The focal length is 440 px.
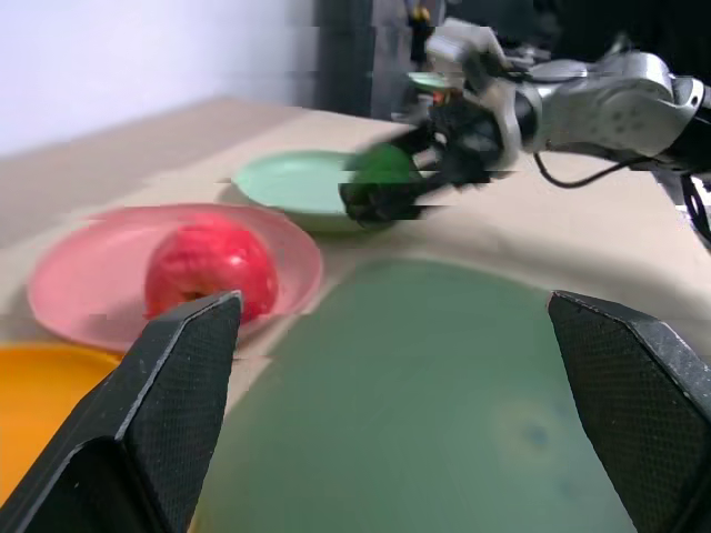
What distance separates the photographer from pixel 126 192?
18.08 inches

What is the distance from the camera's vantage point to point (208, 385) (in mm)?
81

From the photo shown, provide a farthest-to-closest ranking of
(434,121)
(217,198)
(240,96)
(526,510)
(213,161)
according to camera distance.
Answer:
(240,96)
(213,161)
(217,198)
(434,121)
(526,510)

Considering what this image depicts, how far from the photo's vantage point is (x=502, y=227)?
45.8 cm

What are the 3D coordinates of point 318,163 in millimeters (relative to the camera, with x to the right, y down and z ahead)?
(-46, -130, 543)

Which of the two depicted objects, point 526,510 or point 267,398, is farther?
point 267,398

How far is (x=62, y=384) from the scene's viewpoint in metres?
0.226

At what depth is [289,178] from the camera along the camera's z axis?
50.7cm

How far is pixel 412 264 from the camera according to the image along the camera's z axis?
1.225 feet

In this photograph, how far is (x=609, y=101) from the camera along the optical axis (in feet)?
1.028

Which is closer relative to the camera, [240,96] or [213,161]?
[213,161]

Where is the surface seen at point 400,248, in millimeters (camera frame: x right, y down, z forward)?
(41, -19, 399)

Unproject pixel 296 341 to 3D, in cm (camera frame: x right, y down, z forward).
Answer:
(-3.8, 4.7, 28.4)

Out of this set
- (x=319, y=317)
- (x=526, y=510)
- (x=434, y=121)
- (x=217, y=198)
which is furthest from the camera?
(x=217, y=198)

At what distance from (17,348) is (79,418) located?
0.222 m

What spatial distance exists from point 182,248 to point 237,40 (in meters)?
0.798

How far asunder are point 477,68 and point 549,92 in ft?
0.198

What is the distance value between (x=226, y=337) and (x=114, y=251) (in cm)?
30.4

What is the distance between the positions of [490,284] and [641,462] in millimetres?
292

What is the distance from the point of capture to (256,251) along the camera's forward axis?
0.835 ft

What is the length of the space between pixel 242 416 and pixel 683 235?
0.519 metres

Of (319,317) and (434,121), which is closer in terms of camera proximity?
(319,317)

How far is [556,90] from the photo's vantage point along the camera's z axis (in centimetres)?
32.5
